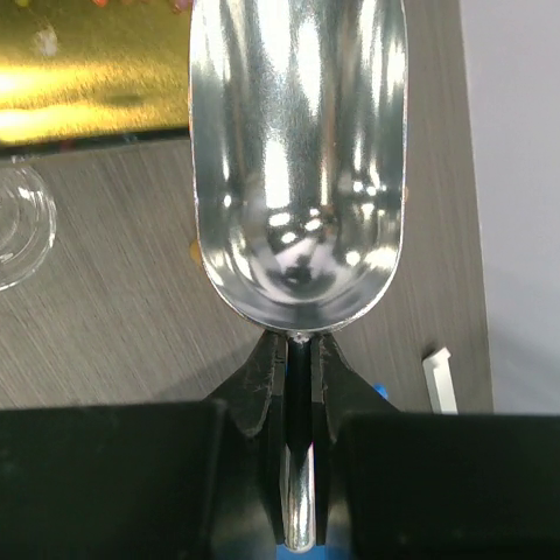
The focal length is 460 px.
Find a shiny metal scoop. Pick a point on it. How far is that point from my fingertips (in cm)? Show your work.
Where the fingertips would meet: pixel (302, 335), depth ≈ 14.9 cm
Shiny metal scoop: pixel (300, 81), depth ≈ 11.3 cm
Ahead = object depth - fingertip depth = 11.3 - 14.9 = -3.6 cm
Right of the fingertips ≈ 0.0 cm
Down from the fingertips ≈ -6.7 cm
Distance = √(ahead² + right² + down²) = √((-3.6)² + 0.0² + (-6.7)²) = 7.6 cm
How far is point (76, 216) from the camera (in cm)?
32.0
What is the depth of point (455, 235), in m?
0.595
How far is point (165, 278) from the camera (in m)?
0.370
